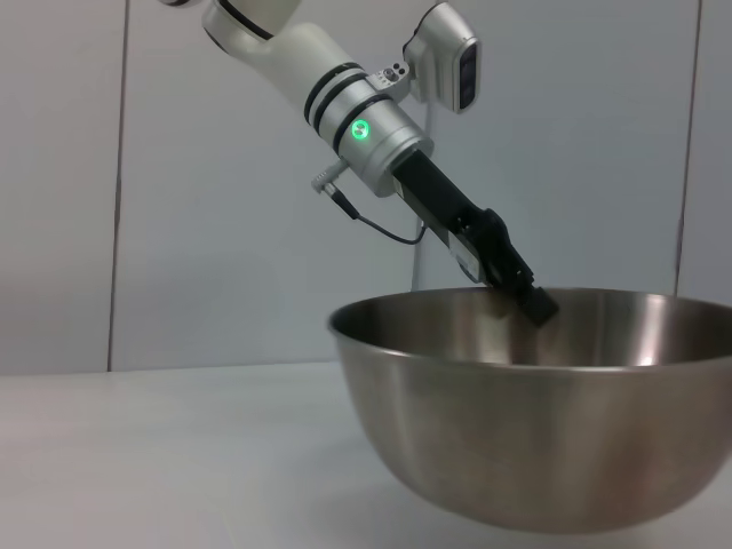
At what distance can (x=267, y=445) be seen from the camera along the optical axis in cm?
54.2

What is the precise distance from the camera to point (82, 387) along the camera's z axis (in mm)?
692

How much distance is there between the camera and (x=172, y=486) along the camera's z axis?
1.442 ft

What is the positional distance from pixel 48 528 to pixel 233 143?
54.2 cm

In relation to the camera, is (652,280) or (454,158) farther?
(454,158)

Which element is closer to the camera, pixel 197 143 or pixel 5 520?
pixel 5 520

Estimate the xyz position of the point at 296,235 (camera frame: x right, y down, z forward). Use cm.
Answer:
(-9.8, -5.2, 88.0)

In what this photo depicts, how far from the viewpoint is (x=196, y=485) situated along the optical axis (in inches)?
17.53

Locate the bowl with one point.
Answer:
[550,400]

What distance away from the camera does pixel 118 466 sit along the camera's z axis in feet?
1.544

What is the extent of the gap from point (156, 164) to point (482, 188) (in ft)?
1.300

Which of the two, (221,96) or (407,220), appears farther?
(407,220)

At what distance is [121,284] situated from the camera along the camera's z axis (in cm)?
78.1

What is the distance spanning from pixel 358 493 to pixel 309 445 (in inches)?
4.23

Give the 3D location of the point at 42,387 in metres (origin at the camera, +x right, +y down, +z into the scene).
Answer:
(-0.321, 0.108, 0.678)

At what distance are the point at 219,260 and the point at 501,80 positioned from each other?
40.8 centimetres

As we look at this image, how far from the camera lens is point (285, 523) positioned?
39.6 cm

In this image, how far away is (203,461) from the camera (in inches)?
19.43
